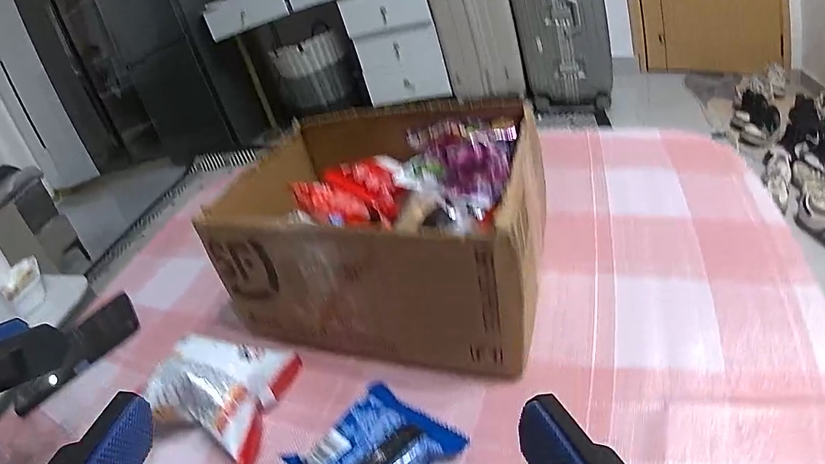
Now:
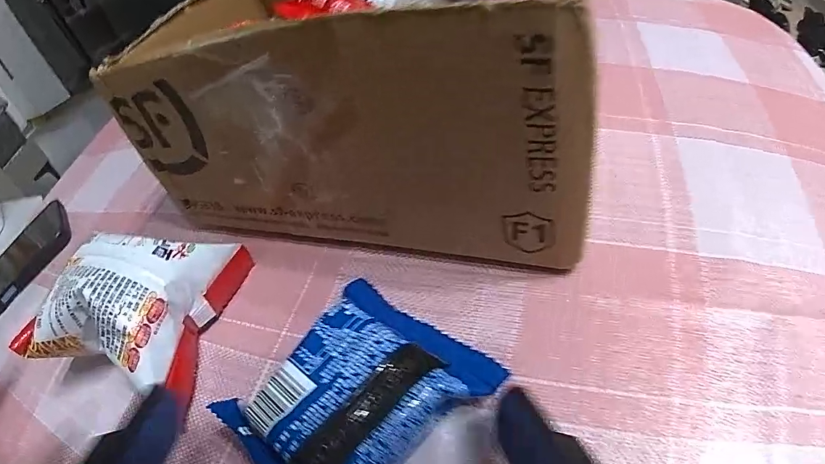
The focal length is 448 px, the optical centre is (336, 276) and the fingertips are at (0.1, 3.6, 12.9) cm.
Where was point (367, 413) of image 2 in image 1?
[381, 462]
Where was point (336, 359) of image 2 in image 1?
[363, 429]
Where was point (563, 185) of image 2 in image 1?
[506, 331]
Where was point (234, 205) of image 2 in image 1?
[290, 324]
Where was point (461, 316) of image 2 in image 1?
[443, 407]
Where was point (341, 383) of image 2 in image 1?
[367, 444]
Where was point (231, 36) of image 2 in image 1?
[308, 227]
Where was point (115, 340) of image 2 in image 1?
[210, 411]
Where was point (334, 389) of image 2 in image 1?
[363, 448]
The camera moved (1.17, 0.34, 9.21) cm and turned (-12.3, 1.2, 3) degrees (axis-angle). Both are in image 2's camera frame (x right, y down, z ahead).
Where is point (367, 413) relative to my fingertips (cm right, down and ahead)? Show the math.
In image 1: (381, 462)
Lens distortion: too large to triangulate
Depth by eye ≈ 11.8 cm
Right of the camera = (x − centre x) × depth / focal length = (367 − 336) × 11.8 / 448 = 0.8 cm
Down from the camera = (y − centre y) × depth / focal length = (413 − 276) × 11.8 / 448 = 3.6 cm
Offset = (right, down, depth) − fingertips = (0.8, 3.6, 11.8) − (0.1, 3.6, 12.9) = (0.7, 0.0, -1.1) cm
Would the fingertips close on that exact spot? yes
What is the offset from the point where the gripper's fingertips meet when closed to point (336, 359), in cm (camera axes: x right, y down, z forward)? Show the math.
In image 1: (363, 429)
Lens distortion: too large to triangulate
Depth by eye ≈ 13.3 cm
Right of the camera = (x − centre x) × depth / focal length = (336 − 336) × 13.3 / 448 = 0.0 cm
Down from the camera = (y − centre y) × depth / focal length = (359 − 276) × 13.3 / 448 = 2.5 cm
Offset = (right, down, depth) − fingertips = (0.0, 2.5, 13.3) − (0.1, 3.6, 12.9) = (-0.1, -1.1, 0.4) cm
Would the fingertips close on that exact spot? maybe
